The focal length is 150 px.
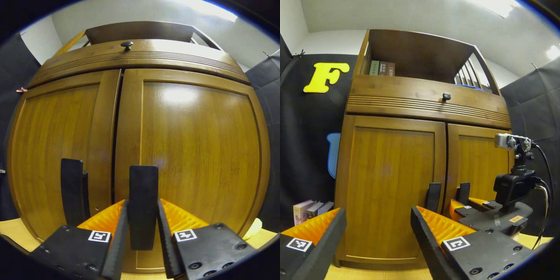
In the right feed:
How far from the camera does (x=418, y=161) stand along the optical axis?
1.236ft

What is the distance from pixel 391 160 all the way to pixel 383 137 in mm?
68

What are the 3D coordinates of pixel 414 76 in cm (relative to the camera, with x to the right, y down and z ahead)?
(-1.1, -46.9, 88.8)

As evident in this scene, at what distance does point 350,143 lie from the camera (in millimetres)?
332

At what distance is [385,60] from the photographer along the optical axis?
75.8cm

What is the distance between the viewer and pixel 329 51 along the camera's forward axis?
980 mm

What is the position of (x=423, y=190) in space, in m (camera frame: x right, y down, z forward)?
(0.015, 0.148, 0.363)

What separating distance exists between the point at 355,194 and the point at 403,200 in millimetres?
124

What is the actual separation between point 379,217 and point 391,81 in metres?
0.440

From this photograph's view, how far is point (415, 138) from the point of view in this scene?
1.270 ft

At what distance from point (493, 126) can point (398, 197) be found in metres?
0.398

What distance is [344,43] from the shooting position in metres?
1.128

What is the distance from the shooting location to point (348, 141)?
332mm

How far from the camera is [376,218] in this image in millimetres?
315

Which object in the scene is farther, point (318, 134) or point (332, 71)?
point (332, 71)

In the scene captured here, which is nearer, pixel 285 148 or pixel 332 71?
pixel 285 148

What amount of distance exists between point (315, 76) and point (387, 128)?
0.849 metres

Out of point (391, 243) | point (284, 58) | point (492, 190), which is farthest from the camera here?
point (284, 58)

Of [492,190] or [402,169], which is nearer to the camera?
[402,169]

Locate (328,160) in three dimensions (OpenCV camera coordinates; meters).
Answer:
(-0.507, 0.136, 0.702)

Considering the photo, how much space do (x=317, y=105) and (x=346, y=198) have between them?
737 mm

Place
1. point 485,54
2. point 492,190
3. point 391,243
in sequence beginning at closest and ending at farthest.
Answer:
1. point 391,243
2. point 492,190
3. point 485,54

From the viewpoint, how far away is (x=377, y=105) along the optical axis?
0.377 meters
